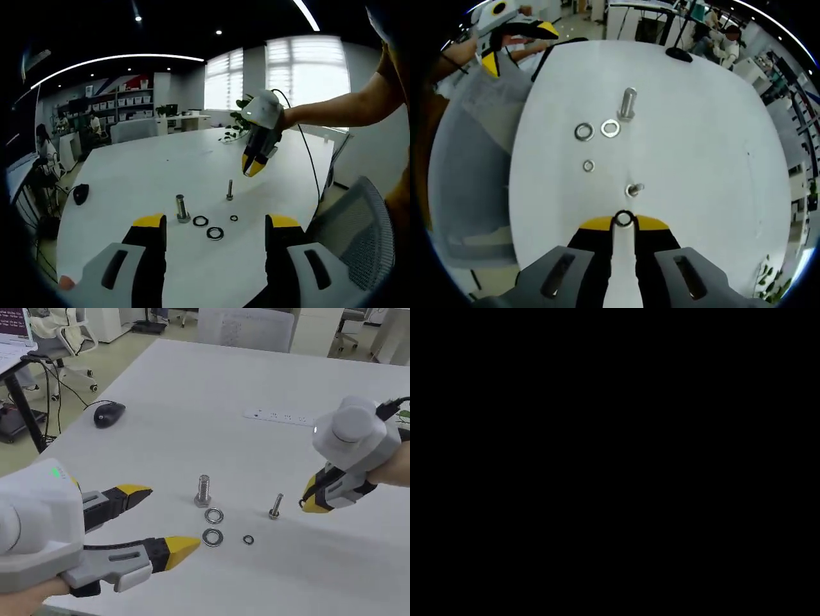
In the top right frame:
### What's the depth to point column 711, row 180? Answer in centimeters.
About 22.5cm from the camera.

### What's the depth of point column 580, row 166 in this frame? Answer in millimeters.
About 210mm from the camera.

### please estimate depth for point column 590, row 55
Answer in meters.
Point column 590, row 55 sits about 0.320m away.

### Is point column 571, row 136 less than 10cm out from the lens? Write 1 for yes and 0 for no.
0

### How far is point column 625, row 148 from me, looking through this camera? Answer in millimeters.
Approximately 228mm.

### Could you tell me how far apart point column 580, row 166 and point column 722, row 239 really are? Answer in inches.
Roughly 12.7in.

